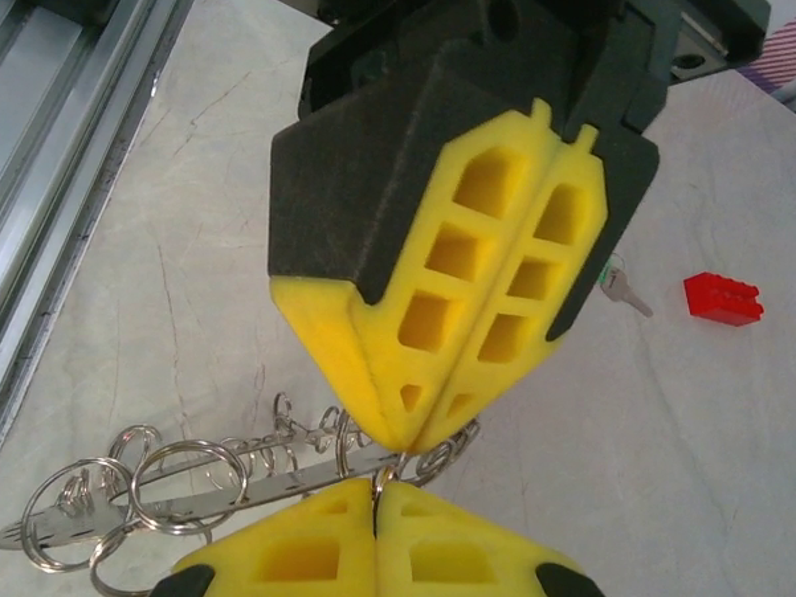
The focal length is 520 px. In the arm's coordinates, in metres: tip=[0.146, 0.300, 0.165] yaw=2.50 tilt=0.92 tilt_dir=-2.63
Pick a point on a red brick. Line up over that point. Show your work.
Red brick: at (723, 298)
Spot straight below the gripper: (203, 510)
Gap right in the picture ≈ 0.380 m
Gap up in the picture ≈ 0.155 m
Picture right, in the arm's axes = (cos(yaw), sin(yaw)) = (cos(2.50), sin(2.50)) = (-0.801, 0.598)
Picture up, in the arm's axes = (-sin(yaw), cos(yaw)) = (-0.598, -0.801)
Move = gap right × picture right + gap up × picture up = 0.380 × (-0.801, 0.598) + 0.155 × (-0.598, -0.801) = (-0.397, 0.103) m
Target = tip + move = (0.146, 0.300) + (-0.397, 0.103) = (-0.251, 0.403) m
Distance to move = √((-0.397)² + 0.103²) = 0.410 m
Lined up already (within 0.02 m)? 0.410 ≥ 0.02, so no
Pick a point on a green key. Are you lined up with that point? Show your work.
Green key: at (624, 290)
Spot straight below the gripper: (203, 510)
Gap right in the picture ≈ 0.289 m
Gap up in the picture ≈ 0.152 m
Picture right, in the arm's axes = (cos(yaw), sin(yaw)) = (cos(2.50), sin(2.50)) = (-0.801, 0.598)
Picture up, in the arm's axes = (-sin(yaw), cos(yaw)) = (-0.598, -0.801)
Move = gap right × picture right + gap up × picture up = 0.289 × (-0.801, 0.598) + 0.152 × (-0.598, -0.801) = (-0.322, 0.051) m
Target = tip + move = (0.146, 0.300) + (-0.322, 0.051) = (-0.176, 0.351) m
Distance to move = √((-0.322)² + 0.051²) = 0.326 m
Lined up (within 0.02 m)? 0.326 ≥ 0.02, so no
